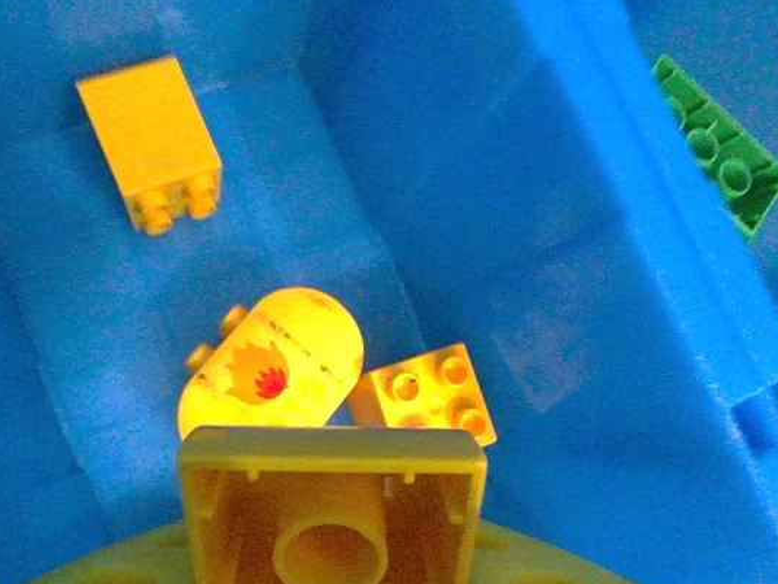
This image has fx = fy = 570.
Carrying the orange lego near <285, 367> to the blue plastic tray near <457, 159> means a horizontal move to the right in the frame.
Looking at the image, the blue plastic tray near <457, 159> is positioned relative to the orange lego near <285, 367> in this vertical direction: up.
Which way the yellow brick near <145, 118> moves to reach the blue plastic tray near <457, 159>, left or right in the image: right.
